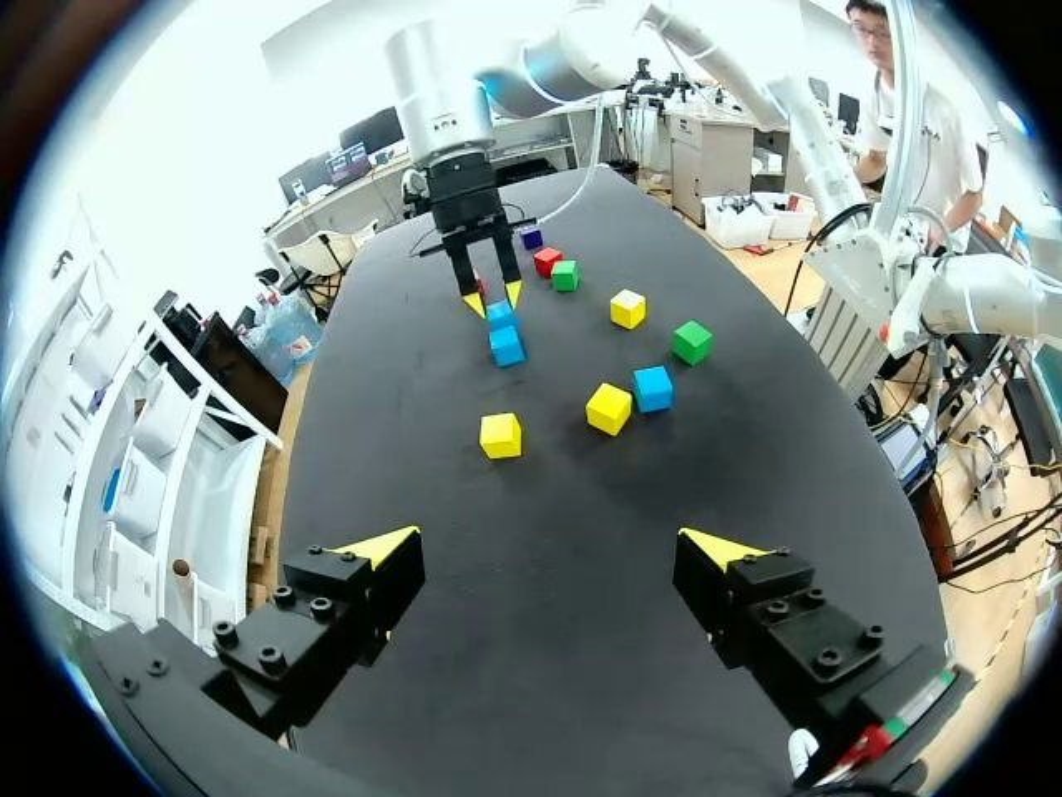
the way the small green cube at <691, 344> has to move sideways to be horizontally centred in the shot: left.
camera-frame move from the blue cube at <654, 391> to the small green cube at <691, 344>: 4.9 cm to the right, 4.9 cm up and 2.5 cm forward
